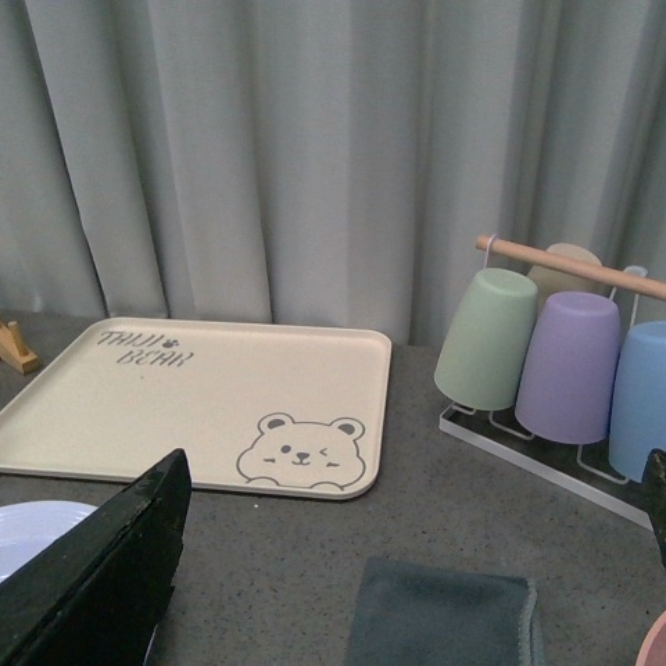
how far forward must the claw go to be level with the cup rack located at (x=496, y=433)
It's 33.6 cm.

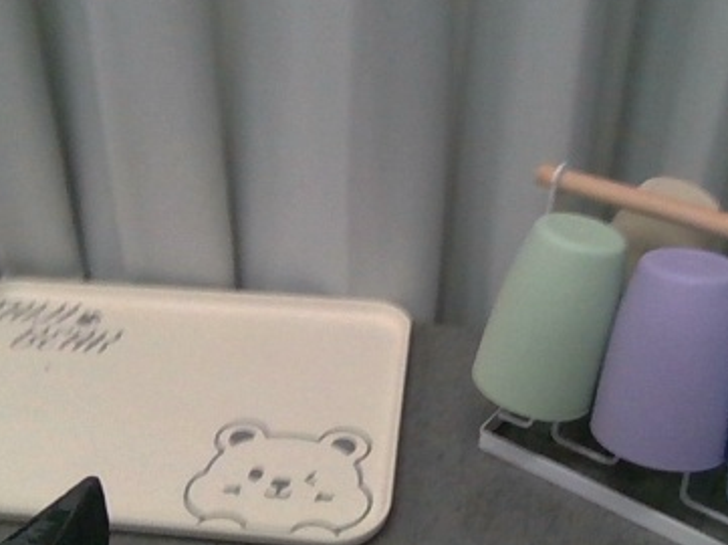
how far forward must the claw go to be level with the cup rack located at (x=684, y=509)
It's 27.0 cm.

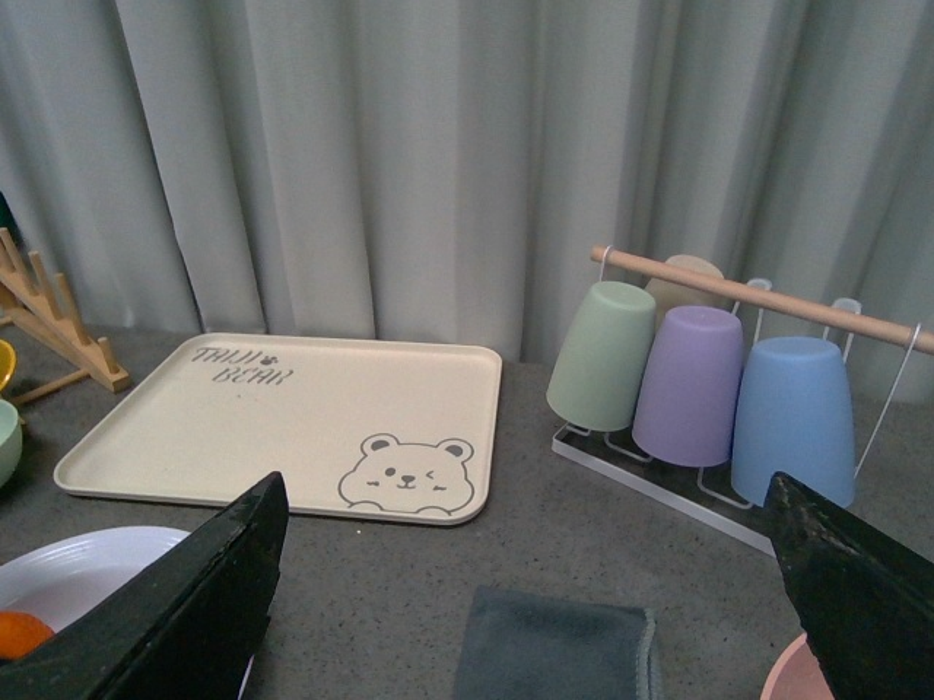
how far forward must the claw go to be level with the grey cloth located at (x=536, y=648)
It's 14.5 cm.

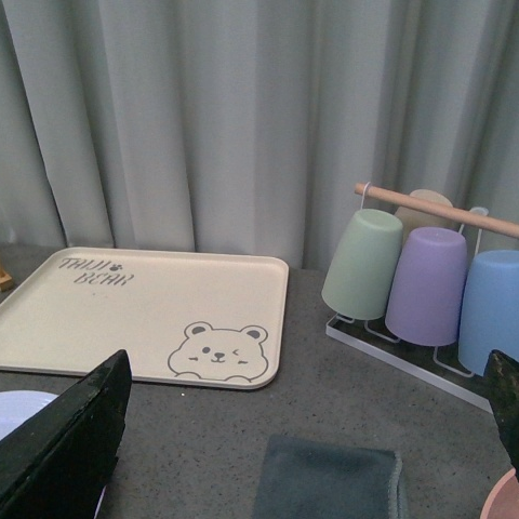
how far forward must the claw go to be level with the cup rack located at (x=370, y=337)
It's 33.6 cm.

